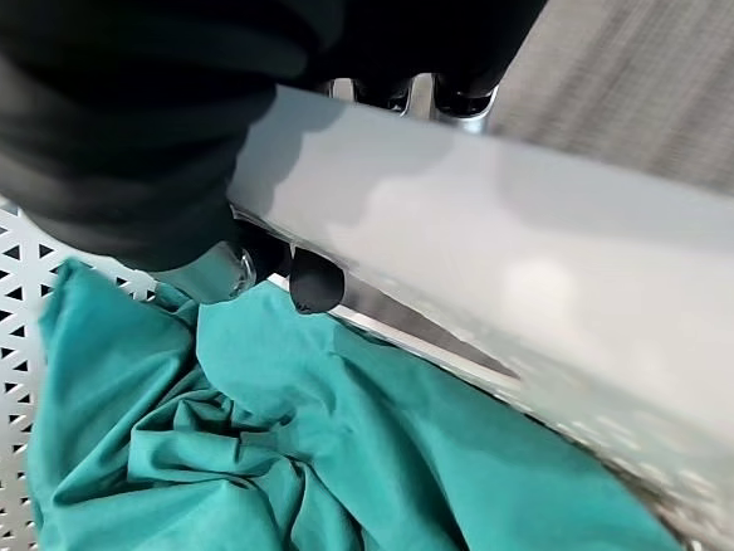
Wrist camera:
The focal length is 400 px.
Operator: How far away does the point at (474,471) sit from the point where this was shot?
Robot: ~12.0 centimeters.
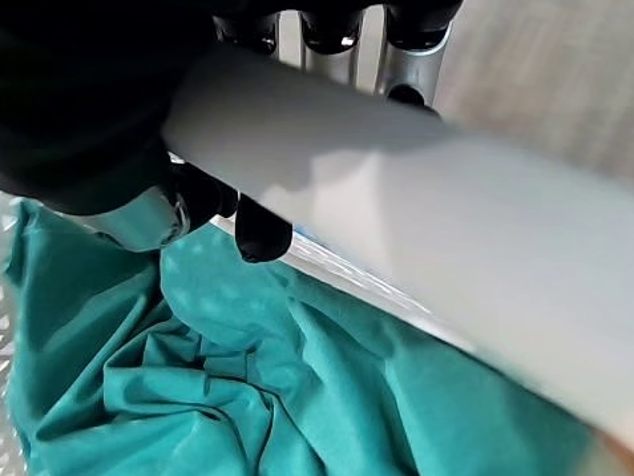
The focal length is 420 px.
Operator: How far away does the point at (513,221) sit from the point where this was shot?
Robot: ~6.8 centimeters.
